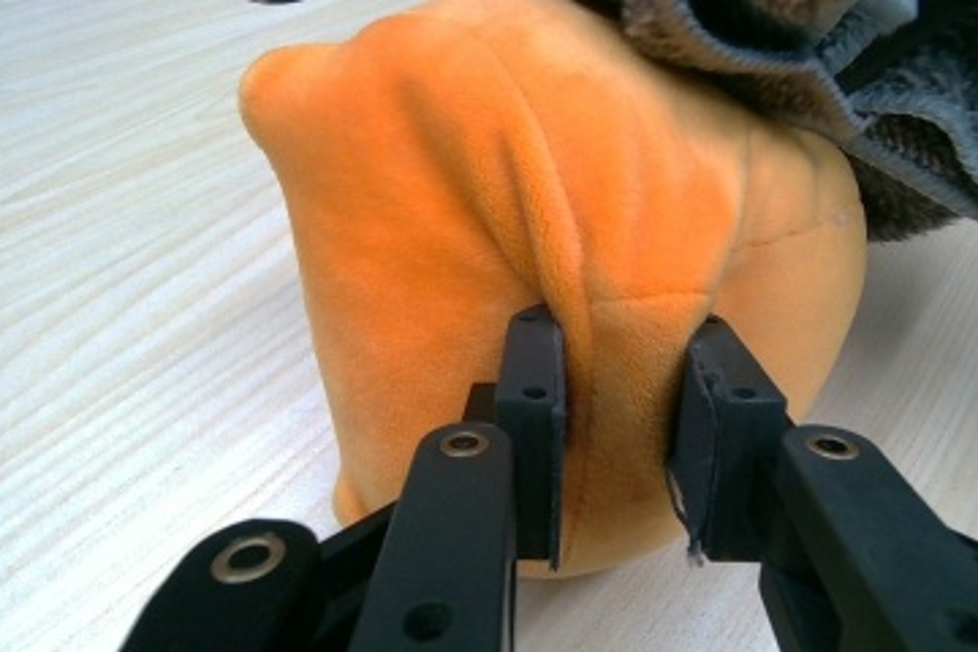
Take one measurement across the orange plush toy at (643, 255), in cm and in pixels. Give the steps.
Real size: about 11.1 cm
Edges: (312, 333), (860, 204)
Size in pixels = sqrt((860 - 312)^2 + (333 - 204)^2) = 563 px
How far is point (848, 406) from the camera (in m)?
0.184
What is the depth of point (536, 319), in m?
0.095
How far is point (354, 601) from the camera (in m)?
0.065
